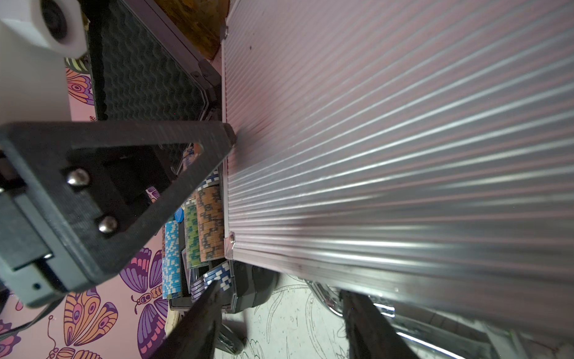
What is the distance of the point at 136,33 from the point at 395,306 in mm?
407

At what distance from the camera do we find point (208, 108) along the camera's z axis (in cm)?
26.2

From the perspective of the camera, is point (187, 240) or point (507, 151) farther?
point (187, 240)

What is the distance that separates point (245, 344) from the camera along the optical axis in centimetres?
26.7

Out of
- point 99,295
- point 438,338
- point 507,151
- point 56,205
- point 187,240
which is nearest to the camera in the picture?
point 507,151

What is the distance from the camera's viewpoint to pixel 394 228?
0.069 m

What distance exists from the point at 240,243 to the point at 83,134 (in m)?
0.104

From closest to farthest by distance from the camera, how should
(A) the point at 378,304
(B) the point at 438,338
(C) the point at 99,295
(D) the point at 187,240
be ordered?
(B) the point at 438,338 → (A) the point at 378,304 → (D) the point at 187,240 → (C) the point at 99,295

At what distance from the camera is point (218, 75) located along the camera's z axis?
0.266 meters

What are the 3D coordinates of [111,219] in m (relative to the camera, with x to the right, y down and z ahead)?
(-0.078, 0.017, 0.090)

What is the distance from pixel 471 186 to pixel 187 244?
263 mm

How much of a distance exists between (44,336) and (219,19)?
0.797 metres

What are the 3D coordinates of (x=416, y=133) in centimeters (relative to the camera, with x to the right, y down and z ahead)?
(4.1, -1.4, 6.6)

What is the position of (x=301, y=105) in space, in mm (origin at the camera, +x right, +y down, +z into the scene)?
(7, -36, 107)

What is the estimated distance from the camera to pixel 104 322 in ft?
1.867

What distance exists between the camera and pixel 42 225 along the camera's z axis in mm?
81

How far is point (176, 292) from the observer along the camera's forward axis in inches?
13.43

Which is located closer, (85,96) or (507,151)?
(507,151)

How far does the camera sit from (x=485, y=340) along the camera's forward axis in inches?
3.78

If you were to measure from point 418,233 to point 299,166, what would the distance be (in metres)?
0.058

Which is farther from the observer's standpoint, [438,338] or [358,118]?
[438,338]

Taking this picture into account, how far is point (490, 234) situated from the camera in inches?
2.04

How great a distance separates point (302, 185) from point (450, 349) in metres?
0.101
